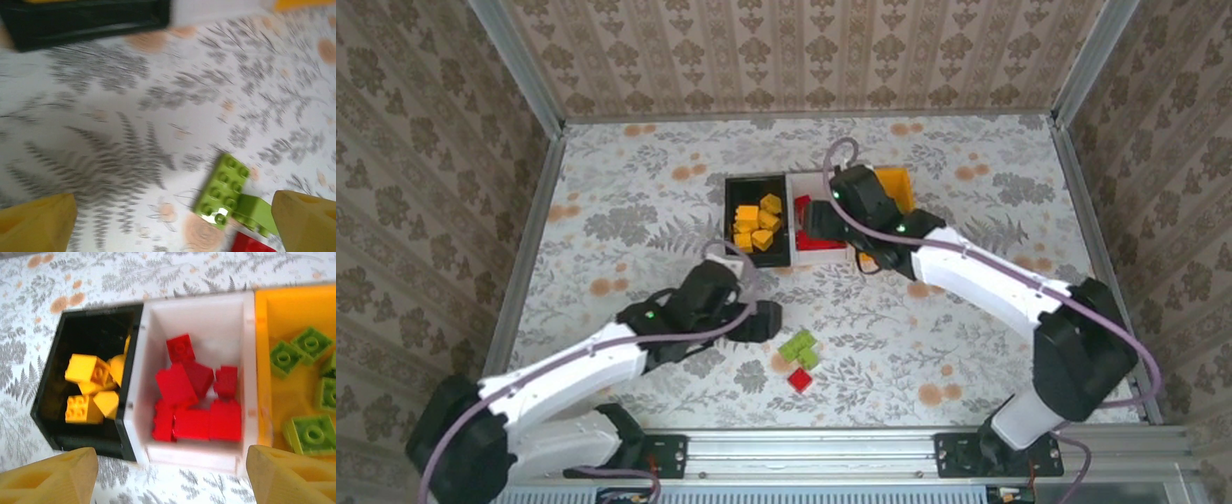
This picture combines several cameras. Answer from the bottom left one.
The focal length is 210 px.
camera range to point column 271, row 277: 29.5 centimeters
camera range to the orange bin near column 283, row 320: 21.9 centimeters
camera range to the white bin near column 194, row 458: 20.4 centimeters
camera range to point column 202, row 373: 23.9 centimeters
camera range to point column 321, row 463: 7.1 centimeters
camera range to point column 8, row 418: 34.3 centimeters
